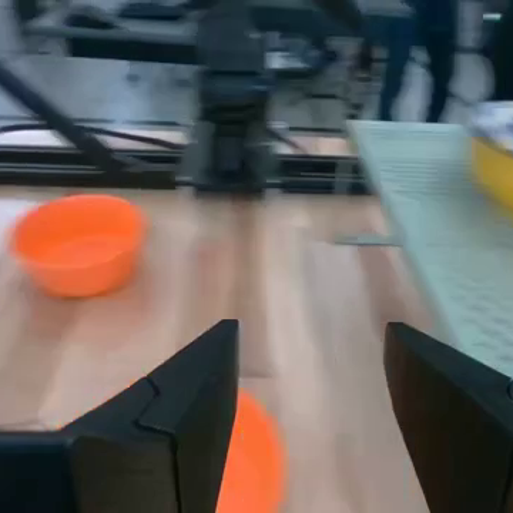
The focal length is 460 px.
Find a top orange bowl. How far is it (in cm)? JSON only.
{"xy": [77, 235], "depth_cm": 47.0}
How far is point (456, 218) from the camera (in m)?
0.307
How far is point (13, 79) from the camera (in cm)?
49.9
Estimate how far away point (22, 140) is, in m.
0.627
